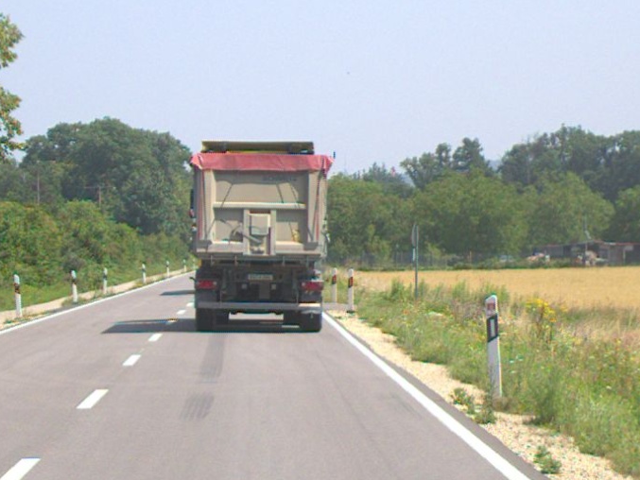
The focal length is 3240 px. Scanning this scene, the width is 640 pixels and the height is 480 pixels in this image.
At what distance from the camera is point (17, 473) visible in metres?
22.1

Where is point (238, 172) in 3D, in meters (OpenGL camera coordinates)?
(-1.52, 1.26, -60.89)

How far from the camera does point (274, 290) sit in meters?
66.3

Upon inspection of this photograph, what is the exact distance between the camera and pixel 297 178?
6090cm

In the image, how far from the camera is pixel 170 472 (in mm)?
22274

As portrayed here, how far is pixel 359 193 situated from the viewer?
60.9m

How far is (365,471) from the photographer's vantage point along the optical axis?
22542 millimetres

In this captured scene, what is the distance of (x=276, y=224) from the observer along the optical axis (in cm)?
6052

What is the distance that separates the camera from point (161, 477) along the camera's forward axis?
22005 millimetres

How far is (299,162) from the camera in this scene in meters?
61.0
